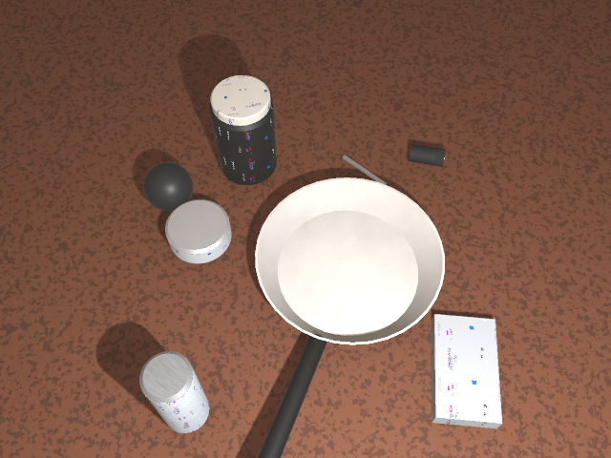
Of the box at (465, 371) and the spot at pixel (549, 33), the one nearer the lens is the box at (465, 371).
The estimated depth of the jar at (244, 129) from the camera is 79.1 cm.
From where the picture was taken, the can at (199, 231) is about 82.0 cm away.
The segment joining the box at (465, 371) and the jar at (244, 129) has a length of 39.9 cm.
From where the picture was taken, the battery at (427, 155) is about 90.0 cm away.
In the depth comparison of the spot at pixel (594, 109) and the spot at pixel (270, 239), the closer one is the spot at pixel (270, 239).
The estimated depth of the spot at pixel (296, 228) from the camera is 85.8 cm.
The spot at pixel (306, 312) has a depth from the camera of 79.4 cm.
